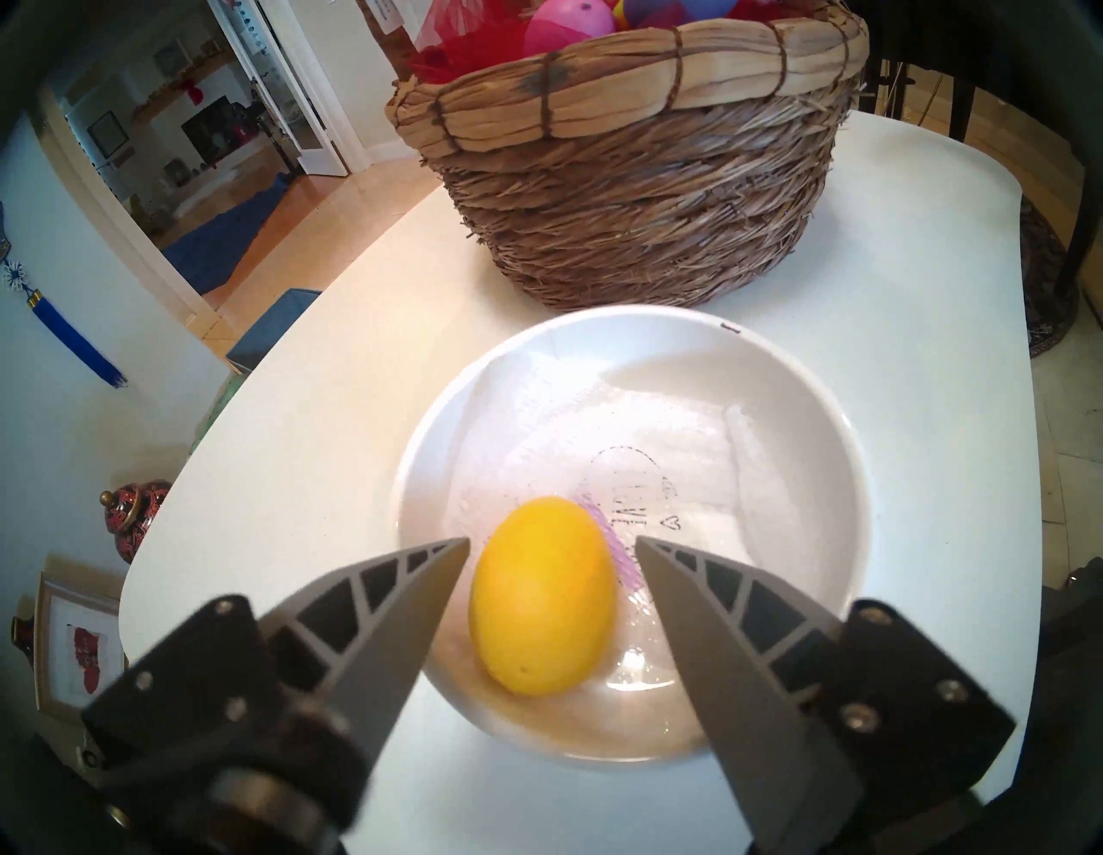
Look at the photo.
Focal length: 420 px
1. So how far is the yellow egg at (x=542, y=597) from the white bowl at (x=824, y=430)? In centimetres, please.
9.1
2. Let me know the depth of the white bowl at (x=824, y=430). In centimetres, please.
11.4
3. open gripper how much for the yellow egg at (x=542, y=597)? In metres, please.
0.040
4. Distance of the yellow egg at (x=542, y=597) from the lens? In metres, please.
0.104
